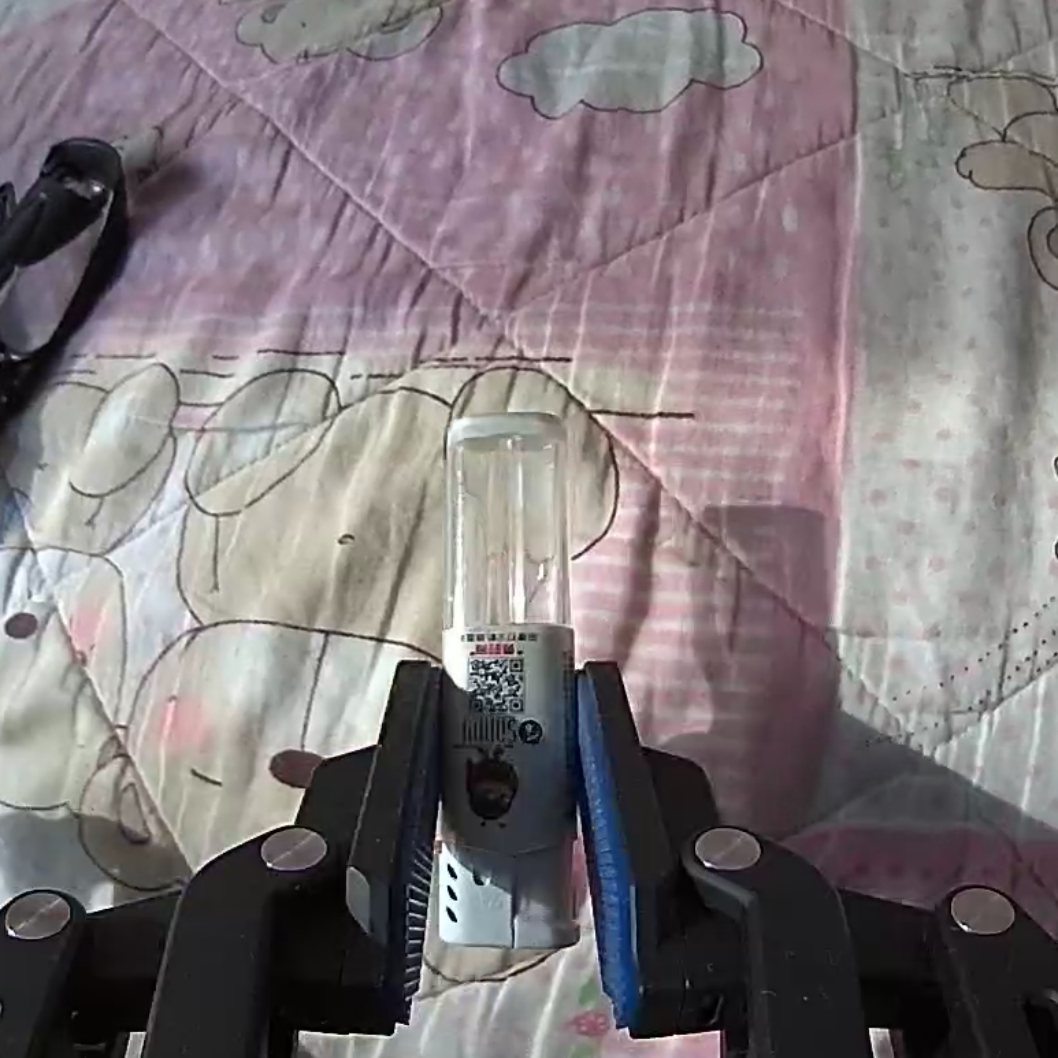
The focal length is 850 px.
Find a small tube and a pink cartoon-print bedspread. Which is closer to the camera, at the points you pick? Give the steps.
Small tube: at (504, 887), depth ≈ 10.7 cm
Pink cartoon-print bedspread: at (1028, 219), depth ≈ 15.6 cm
Compare the depths: 10.7 < 15.6
Closer to the camera: small tube
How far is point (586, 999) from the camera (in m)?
0.125
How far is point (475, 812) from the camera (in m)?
0.110
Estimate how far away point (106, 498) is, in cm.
19.3
